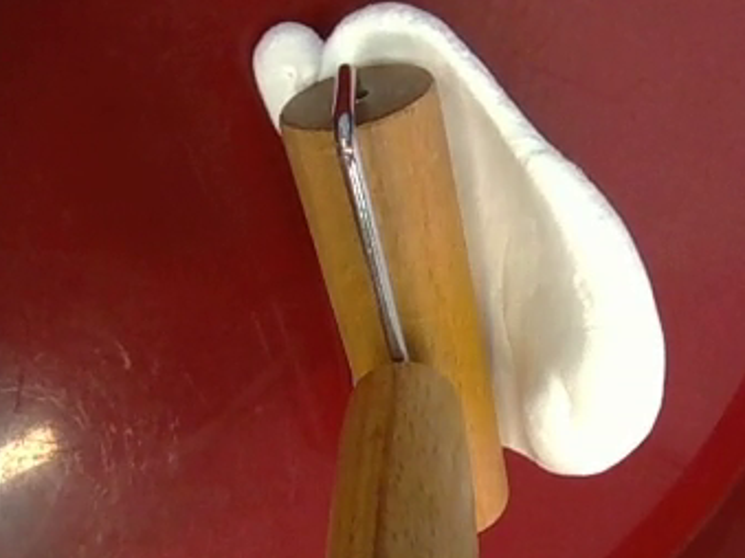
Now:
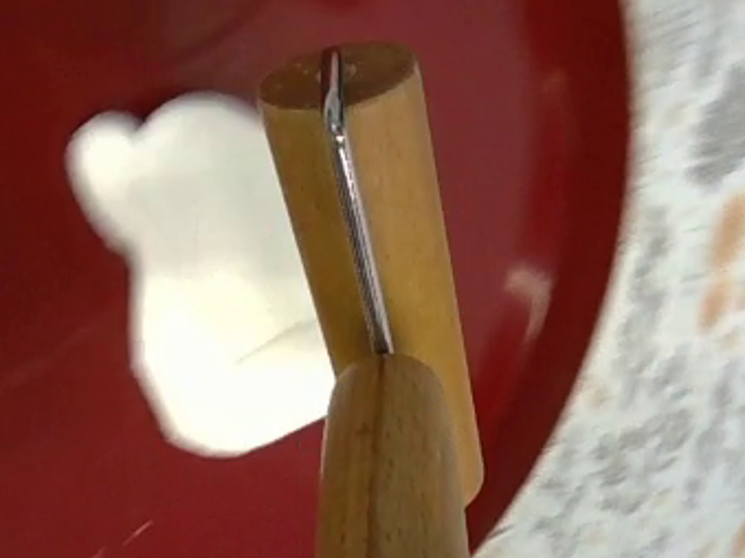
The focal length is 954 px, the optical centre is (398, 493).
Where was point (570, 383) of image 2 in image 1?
out of view
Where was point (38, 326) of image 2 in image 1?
[219, 394]
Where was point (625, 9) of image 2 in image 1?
out of view
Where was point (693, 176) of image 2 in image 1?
out of view
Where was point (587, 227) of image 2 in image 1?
out of view
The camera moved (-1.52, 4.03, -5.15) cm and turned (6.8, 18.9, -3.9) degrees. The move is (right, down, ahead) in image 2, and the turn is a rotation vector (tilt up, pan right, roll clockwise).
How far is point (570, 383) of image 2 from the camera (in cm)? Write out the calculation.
In image 1: out of view, so can't triangulate
Depth ≈ 38.6 cm
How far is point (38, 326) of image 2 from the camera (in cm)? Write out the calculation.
In image 1: (219, 394)
Lens distortion: small
With the camera's turn undone = (219, 394) rotated by (-6.8, -18.9, 3.9) degrees = (-135, 478)
Shift in x = -135 - 38 = -173 px
Pixels from centre = -135 - 398 = -533 px
Depth = (focal length * move right - pixels from centre * move ahead) / shift = (954 * (-1.52) - (-533) * (-5.15)) / (-173) = (-1450.08 - 2744.95) / (-173) = -4195.03 / (-173) = 24.2 cm
